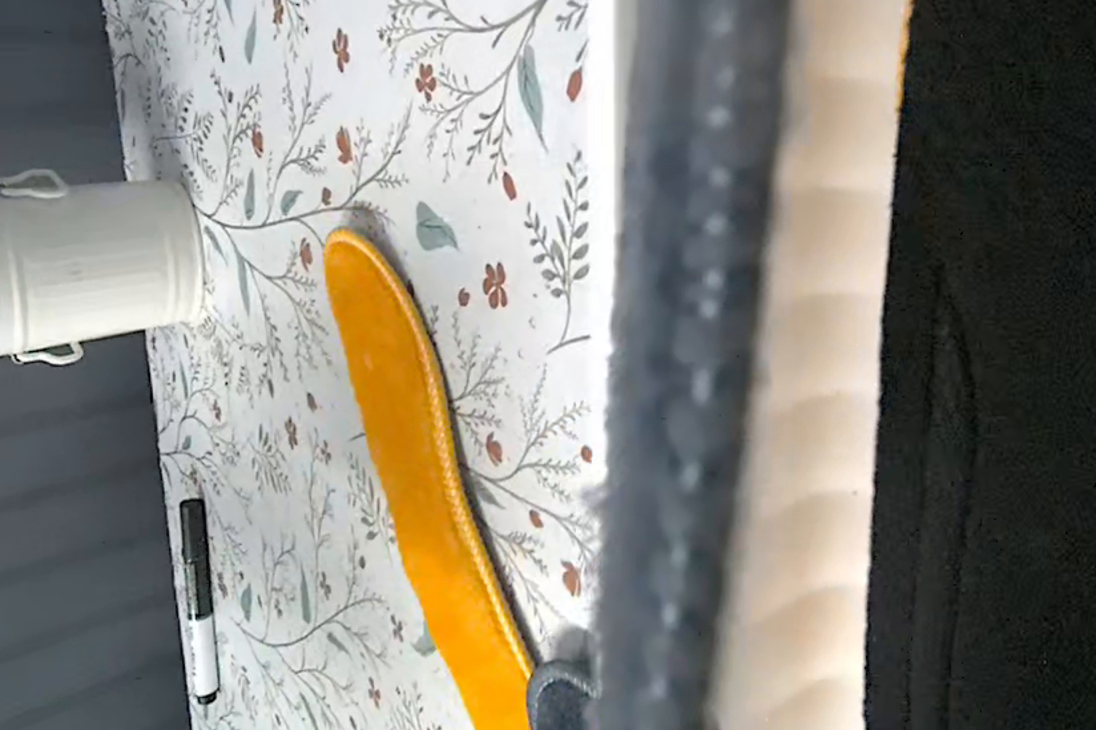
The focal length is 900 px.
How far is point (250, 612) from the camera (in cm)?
58.3
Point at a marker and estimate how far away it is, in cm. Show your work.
Position in the image: (190, 509)
Edge pixels: (190, 497), (204, 702)
Apparent span = sqrt((204 - 190)^2 + (702 - 497)^2) = 205 px
Real span ≈ 14.4 cm
Distance from the camera = focal length * real span / apparent span = 900 * 14.4 / 205 = 63.2 cm
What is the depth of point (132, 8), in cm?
61.6
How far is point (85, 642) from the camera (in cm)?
75.0
